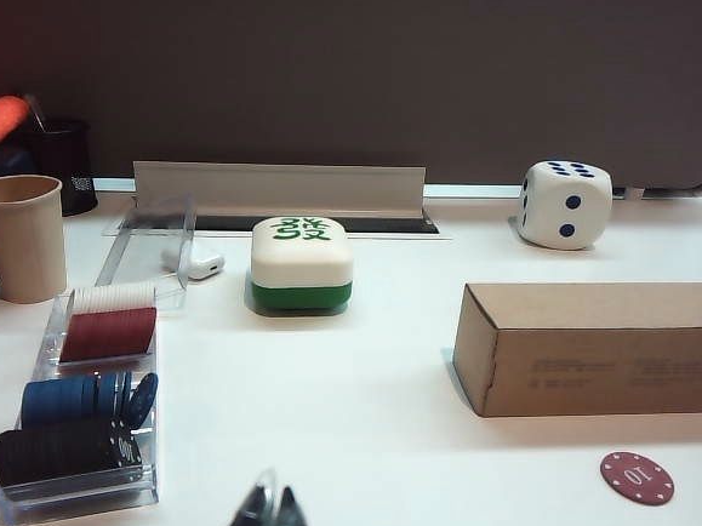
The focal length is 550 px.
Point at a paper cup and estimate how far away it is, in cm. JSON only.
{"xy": [16, 209], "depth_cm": 43.1}
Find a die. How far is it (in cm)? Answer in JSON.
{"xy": [565, 199], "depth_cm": 59.5}
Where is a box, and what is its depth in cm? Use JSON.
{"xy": [541, 348], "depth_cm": 34.3}
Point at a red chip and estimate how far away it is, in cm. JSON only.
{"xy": [641, 480], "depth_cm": 31.7}
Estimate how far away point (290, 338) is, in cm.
43.9
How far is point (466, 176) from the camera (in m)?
0.754
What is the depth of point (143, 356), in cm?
38.4
